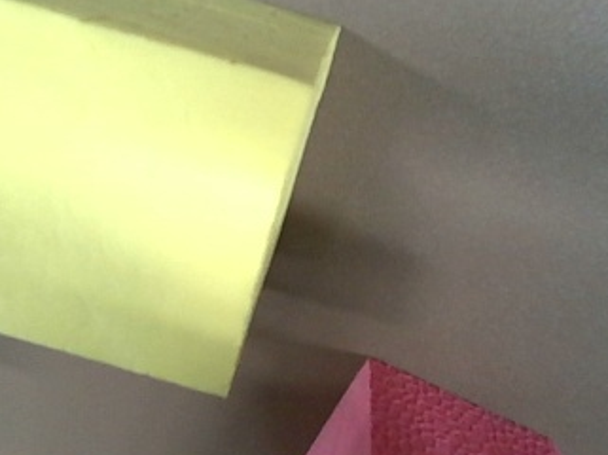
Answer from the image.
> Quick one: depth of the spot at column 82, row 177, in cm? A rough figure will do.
12 cm
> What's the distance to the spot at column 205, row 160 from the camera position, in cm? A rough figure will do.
11 cm
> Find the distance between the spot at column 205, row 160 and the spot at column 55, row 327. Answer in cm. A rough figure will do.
4 cm
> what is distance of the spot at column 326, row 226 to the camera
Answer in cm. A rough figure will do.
18 cm
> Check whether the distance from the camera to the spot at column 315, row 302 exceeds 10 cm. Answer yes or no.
yes
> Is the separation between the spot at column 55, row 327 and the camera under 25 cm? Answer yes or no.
yes
